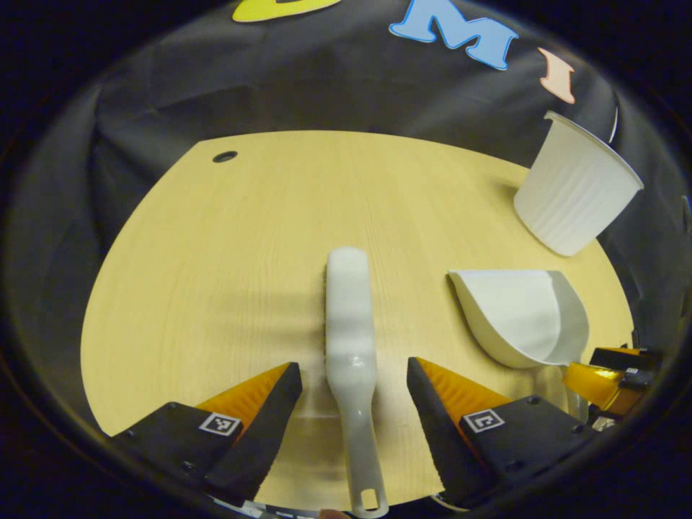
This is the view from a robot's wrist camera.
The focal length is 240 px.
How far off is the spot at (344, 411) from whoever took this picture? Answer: Depth: 0.110 m.
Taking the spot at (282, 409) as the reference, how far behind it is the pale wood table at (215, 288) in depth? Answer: It's 0.114 m farther away.
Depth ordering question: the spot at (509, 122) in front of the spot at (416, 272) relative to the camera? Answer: no
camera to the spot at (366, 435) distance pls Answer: Close to 0.096 m.
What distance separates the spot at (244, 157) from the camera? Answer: It's 0.366 m away.
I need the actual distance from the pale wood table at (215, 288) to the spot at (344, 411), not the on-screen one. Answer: Straight line: 0.174 m.
